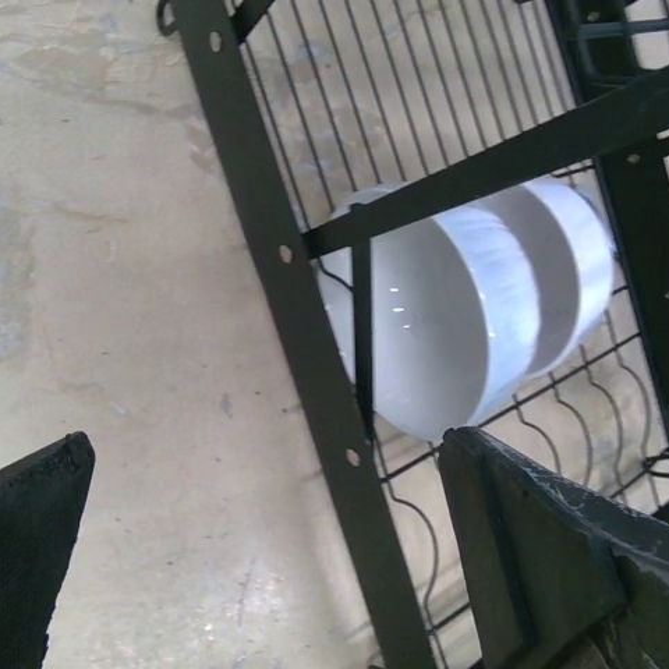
- Does the white bowl @ x=453, y=272 lie on the left-hand or right-hand side of the gripper?
- Right
- Would a 20 centimetres advance of the TCP along its approach vector fall short of the white bowl @ x=453, y=272? Reply YES or NO.
- NO
